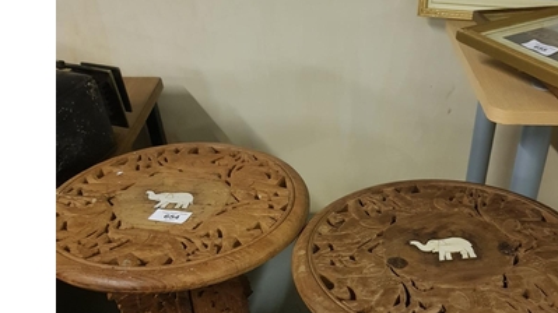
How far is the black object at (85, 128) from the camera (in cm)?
113.9
